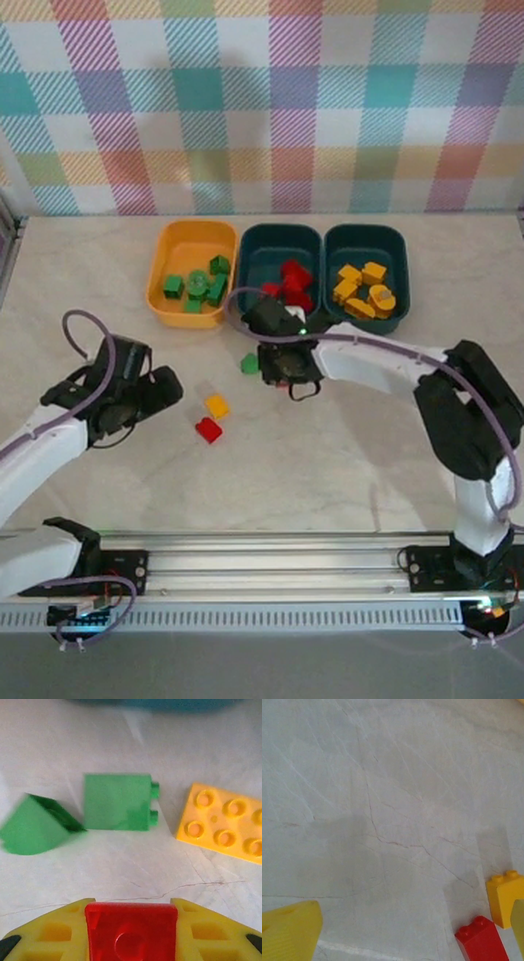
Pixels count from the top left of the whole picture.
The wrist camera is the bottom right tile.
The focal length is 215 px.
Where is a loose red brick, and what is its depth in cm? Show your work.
Location: (483, 941)
Opposite edges: (462, 951), (499, 935)
Apparent size = √((499 - 462)² + (951 - 935)²) = 40 px
Physical size ≈ 3.4 cm
Distance from the camera = focal length · physical size / apparent size = 215 · 3.4 / 40 = 18.3 cm
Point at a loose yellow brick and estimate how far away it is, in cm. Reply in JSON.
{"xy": [507, 897], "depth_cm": 17.7}
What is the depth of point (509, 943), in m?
0.197
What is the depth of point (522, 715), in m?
0.202
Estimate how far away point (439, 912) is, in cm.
17.6
